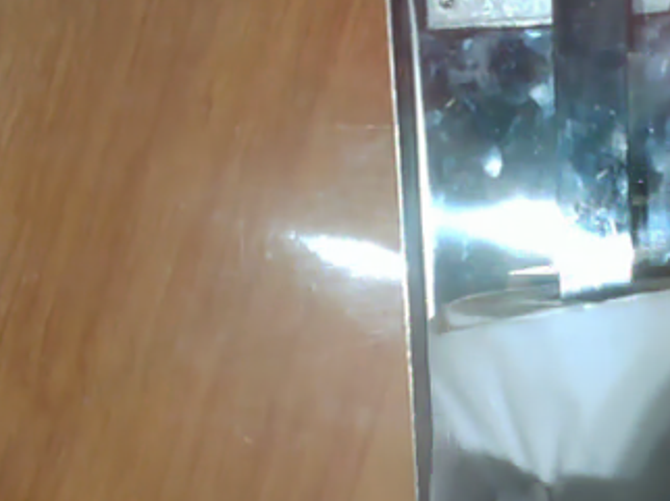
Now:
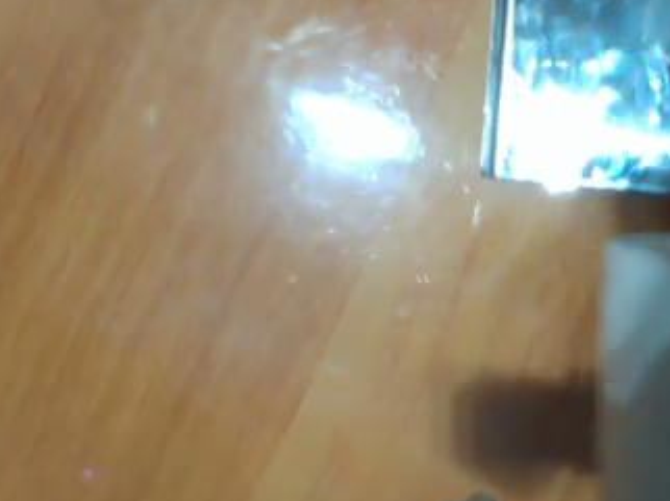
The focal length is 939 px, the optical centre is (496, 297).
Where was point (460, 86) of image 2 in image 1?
[388, 384]
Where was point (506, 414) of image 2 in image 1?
out of view
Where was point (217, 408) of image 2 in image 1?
out of view
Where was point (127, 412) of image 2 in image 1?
out of view
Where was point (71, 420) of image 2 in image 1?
out of view
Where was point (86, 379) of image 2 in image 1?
out of view
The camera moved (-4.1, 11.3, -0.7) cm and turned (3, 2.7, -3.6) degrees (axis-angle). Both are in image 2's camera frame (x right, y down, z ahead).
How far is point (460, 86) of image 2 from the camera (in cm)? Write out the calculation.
Same point in image 1: (388, 384)
Lens distortion: small
With the camera's turn undone = (388, 384) rotated by (-3, -2.7, 3.6) degrees = (335, 426)
Parallax in y = 426 - 86 = 340 px
Pixels from centre = 426 - 297 = 129 px
Depth = (focal length * move down - pixels from centre * move ahead) / parallax = (939 * 11.3 - 129 * (-0.7)) / 340 = (10610.7 - (-90.3)) / 340 = 10701 / 340 = 31.5 cm
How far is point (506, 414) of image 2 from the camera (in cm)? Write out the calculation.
Same point in image 1: out of view, so can't triangulate
Estimated depth ~ 33.2 cm
